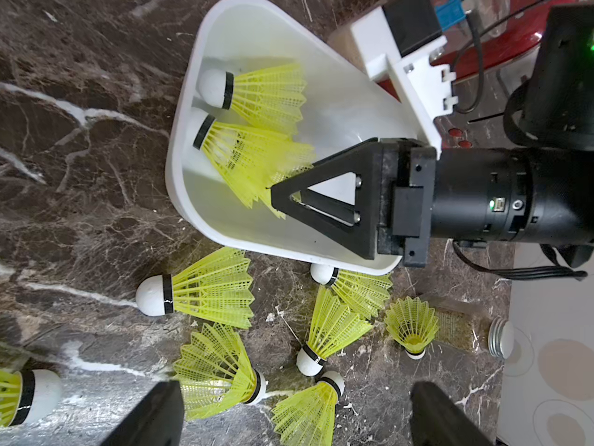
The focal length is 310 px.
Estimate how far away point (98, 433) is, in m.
0.218
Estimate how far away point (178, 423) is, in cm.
9.4
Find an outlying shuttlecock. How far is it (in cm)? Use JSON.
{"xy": [207, 291], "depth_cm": 22.2}
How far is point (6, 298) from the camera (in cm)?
18.8
